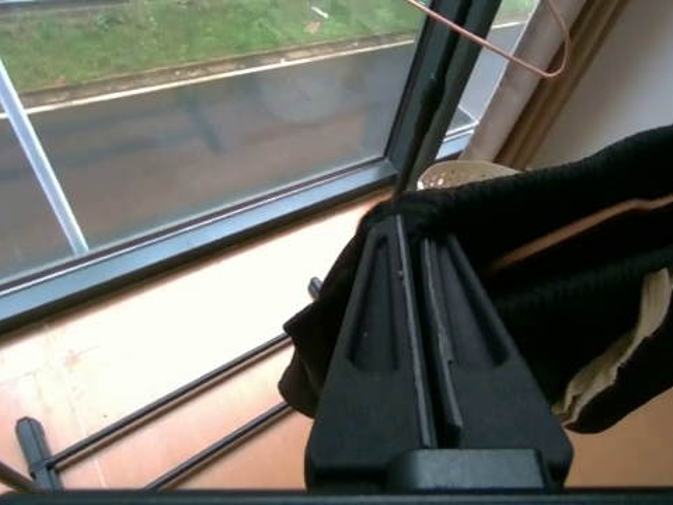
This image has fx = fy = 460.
(1) Estimate depth: the spot at 154,354.
Solution: Approx. 46.7 inches
(2) How far does the spot at 338,205 lie from the point of view of this shot?
Solution: Approx. 64.0 inches
(3) Tell me how far into the scene the spot at 668,469 sits, measured from the camera.
Solution: Approx. 47.9 inches
(4) Is distance camera to the spot at 131,413 smaller than 27 inches? True or false?
Solution: False
(5) I'm trying to tell which is farther from the camera, the spot at 80,456 or the spot at 313,104.
Solution: The spot at 313,104
(6) what is distance of the spot at 269,438 to the camera
Solution: Approx. 43.4 inches
